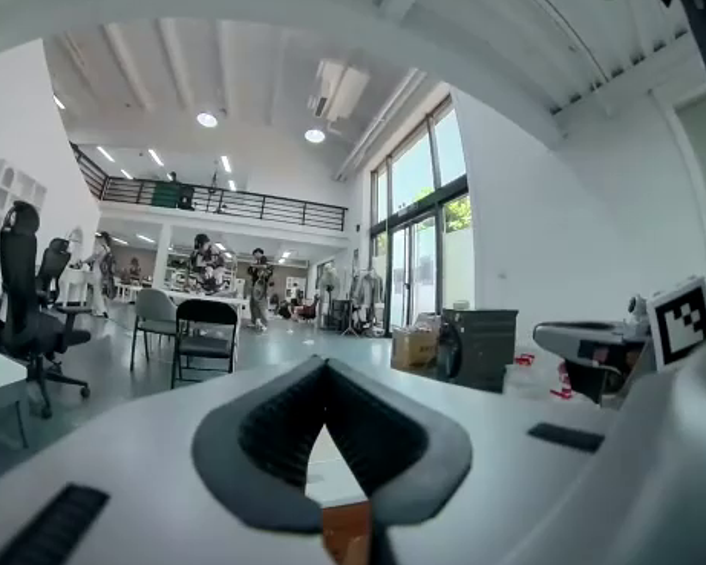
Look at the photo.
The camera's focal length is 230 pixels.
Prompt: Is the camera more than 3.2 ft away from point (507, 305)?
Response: yes

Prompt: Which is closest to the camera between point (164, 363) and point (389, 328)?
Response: point (164, 363)

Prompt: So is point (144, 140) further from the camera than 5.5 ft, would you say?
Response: yes

